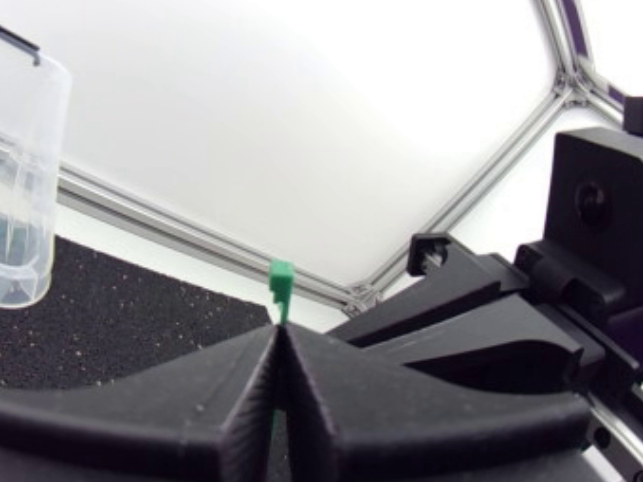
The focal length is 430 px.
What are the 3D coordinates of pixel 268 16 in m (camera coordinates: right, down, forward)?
(-0.064, -0.290, 0.499)

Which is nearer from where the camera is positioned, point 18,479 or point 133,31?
point 18,479

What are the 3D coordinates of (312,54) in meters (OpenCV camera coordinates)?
(-0.010, -0.263, 0.567)

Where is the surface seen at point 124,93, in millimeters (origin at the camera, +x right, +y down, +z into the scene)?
(-249, -187, 483)

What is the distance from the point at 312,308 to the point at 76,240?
0.509 metres

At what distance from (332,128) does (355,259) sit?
0.353m

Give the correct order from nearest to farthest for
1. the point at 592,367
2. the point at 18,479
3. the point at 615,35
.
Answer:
the point at 18,479 < the point at 592,367 < the point at 615,35

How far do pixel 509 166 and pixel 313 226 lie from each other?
47.1 cm

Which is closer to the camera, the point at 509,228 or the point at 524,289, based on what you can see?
the point at 524,289

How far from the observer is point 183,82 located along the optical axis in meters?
0.512

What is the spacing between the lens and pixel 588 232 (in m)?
0.128

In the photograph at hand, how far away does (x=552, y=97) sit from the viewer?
854 mm

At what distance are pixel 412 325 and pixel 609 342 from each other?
2.46 inches

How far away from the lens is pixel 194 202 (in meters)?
0.653

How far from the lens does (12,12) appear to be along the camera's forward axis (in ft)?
1.111

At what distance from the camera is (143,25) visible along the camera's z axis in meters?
0.434

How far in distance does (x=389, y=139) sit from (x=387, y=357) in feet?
2.221

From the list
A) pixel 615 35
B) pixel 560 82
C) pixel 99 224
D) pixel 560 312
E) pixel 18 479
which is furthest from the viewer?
pixel 560 82

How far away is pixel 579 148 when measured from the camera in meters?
0.124

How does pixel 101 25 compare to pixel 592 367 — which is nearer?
pixel 592 367

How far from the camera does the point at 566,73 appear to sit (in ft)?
2.626

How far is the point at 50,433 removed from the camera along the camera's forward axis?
35mm

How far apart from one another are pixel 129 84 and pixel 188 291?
287 millimetres
